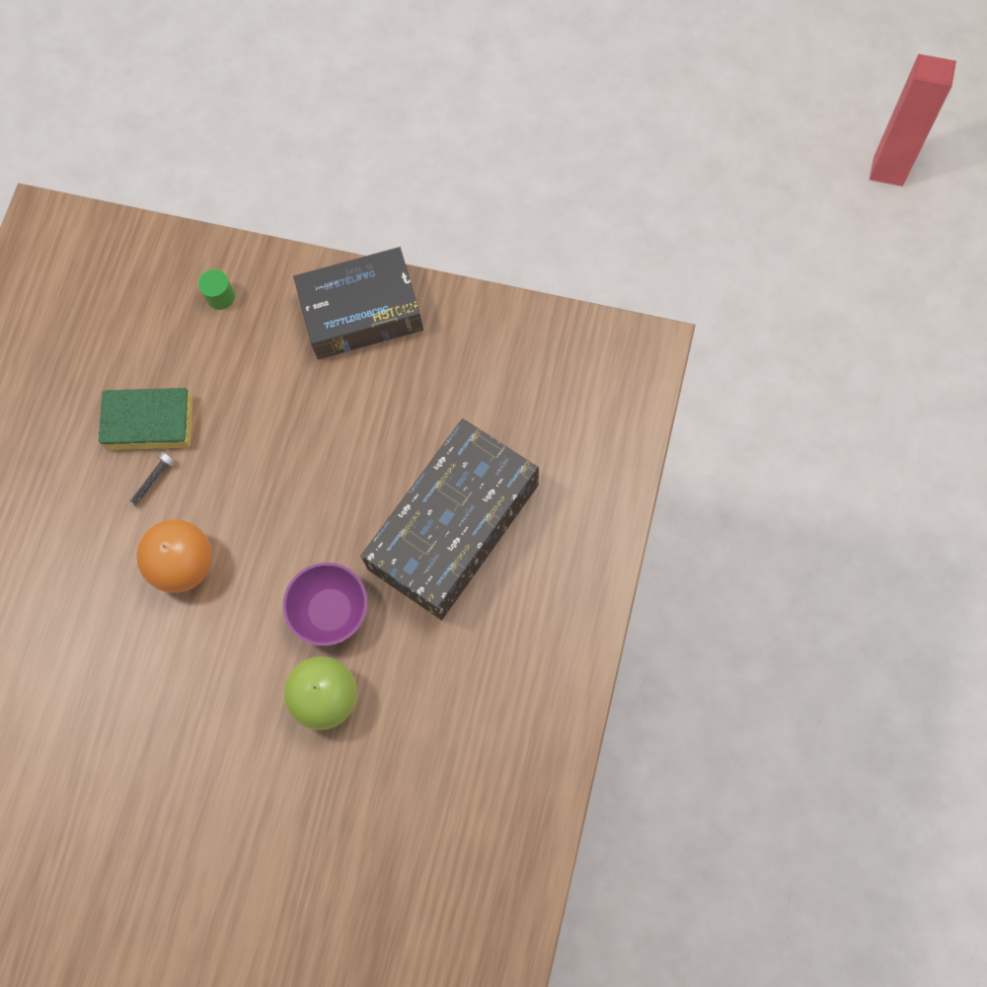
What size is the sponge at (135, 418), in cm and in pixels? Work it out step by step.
Physical size ≈ 9.6 cm
Endpoints: (100, 420), (191, 417)
Apparent size = sqrt((191 - 100)^2 + (420 - 417)^2) = 91 px
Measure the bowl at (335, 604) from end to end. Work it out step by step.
Physical size ≈ 8.3 cm
Endpoints: (283, 604), (366, 604)
Apparent size = 366 - 283 = 83 px
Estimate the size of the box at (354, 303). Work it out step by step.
Physical size ≈ 11.8 cm
Endpoints: (304, 317), (412, 288)
Apparent size = sqrt((412 - 304)^2 + (317 - 288)^2) = 112 px
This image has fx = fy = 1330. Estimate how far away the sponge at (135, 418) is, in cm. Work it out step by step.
Depth = focal length * physical size / apparent size = 1330 * 9.6 / 91 = 140.3 cm
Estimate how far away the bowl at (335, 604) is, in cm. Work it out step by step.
Depth = focal length * physical size / apparent size = 1330 * 8.3 / 83 = 133.0 cm
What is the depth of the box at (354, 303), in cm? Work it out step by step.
Depth = focal length * physical size / apparent size = 1330 * 11.8 / 112 = 140.1 cm
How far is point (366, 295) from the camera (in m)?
1.40
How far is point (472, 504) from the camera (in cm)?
131.2
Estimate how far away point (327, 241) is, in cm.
247.9
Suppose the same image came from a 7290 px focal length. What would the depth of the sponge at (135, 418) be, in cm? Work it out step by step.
Depth = focal length * physical size / apparent size = 7290 * 9.6 / 91 = 769.1 cm
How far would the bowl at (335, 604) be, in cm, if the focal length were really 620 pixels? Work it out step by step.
Depth = focal length * physical size / apparent size = 620 * 8.3 / 83 = 62.0 cm
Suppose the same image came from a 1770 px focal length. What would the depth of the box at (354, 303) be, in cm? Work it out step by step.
Depth = focal length * physical size / apparent size = 1770 * 11.8 / 112 = 186.5 cm
